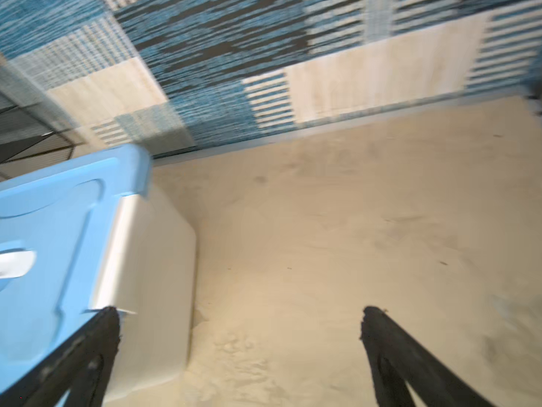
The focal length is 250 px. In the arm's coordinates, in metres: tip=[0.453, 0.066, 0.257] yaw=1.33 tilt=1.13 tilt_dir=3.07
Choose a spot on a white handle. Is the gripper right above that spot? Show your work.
White handle: pixel (6, 265)
Where the gripper would land: (312, 359)
Gap right in the image ~ -0.268 m
Gap up in the image ~ 0.072 m
Image right, in the arm's axes = (cos(yaw), sin(yaw)) = (cos(1.33), sin(1.33)) = (0.238, 0.971)
Image up, in the arm's axes = (-sin(yaw), cos(yaw)) = (-0.971, 0.238)
Move = gap right * image right + gap up * image up = -0.268 * (0.238, 0.971) + 0.072 * (-0.971, 0.238) = (-0.134, -0.243) m
Goal = tip + move = (0.453, 0.066) + (-0.134, -0.243) = (0.319, -0.177) m
Length of the move = sqrt((-0.134)**2 + (-0.243)**2) = 0.277 m
Lined up (within 0.02 m)? 0.277 >= 0.02, so no
